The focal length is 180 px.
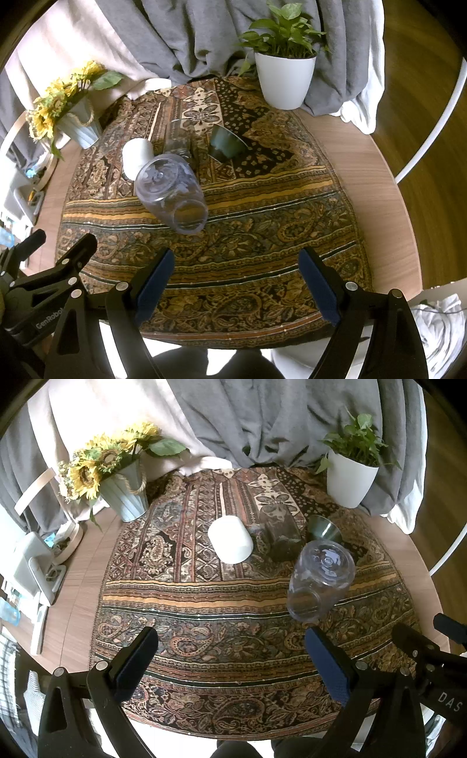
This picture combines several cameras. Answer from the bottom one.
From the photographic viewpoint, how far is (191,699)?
0.672 ft

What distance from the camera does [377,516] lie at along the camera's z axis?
1.242ft

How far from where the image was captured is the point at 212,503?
43.5 cm

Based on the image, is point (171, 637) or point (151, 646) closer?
point (151, 646)

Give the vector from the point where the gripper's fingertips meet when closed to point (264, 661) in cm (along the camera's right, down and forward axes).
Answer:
(4.6, 8.4, 9.7)

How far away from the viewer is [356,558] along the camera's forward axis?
0.998 feet

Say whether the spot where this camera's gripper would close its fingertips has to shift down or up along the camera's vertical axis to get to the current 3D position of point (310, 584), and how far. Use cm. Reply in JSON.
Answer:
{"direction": "up", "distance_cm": 2.7}

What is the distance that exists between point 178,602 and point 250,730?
9.12 inches

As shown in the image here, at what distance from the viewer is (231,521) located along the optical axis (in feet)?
0.959

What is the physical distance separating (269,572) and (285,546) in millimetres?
52

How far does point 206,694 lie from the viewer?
0.208 m

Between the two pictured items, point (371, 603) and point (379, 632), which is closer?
point (379, 632)

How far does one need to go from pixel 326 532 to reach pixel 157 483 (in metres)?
0.503

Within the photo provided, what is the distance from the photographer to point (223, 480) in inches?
19.50

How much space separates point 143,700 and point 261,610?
237 mm

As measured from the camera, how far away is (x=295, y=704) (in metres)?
0.187

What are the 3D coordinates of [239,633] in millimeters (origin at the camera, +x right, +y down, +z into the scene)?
(12, 83, 253)

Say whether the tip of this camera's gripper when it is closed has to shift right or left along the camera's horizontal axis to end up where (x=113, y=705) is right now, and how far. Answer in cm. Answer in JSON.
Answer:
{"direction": "left", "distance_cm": 4.3}

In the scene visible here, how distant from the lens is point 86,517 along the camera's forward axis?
51.0 cm

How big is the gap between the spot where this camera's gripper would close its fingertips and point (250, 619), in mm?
139

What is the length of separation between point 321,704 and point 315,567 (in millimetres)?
195

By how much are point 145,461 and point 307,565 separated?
1.729 ft

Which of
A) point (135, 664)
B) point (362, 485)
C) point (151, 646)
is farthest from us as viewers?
point (362, 485)

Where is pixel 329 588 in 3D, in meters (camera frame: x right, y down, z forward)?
(0.094, 0.011, 0.153)

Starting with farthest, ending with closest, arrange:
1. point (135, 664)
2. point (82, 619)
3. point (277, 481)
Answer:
point (277, 481), point (82, 619), point (135, 664)

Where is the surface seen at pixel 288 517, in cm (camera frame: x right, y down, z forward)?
(9.9, -10.3, 29.3)

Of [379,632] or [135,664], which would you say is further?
[379,632]
